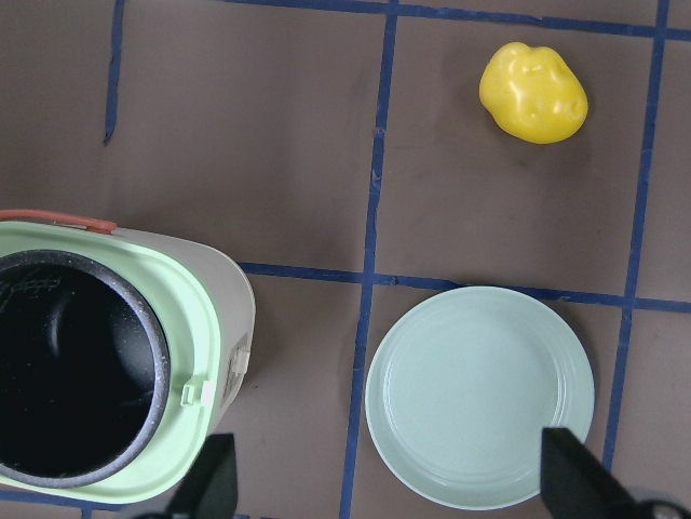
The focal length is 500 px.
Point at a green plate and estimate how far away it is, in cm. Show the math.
Pixel: (481, 368)
Edge pixels: (403, 481), (550, 311)
Apparent span = √((550 − 403)² + (481 − 311)²) = 225 px
Actual span ≈ 20.0 cm
Distance from the camera = focal length × actual span / apparent span = 500 × 20.0 / 225 = 44.4 cm
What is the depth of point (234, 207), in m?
0.46
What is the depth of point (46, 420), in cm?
33.3
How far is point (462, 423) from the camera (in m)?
0.46
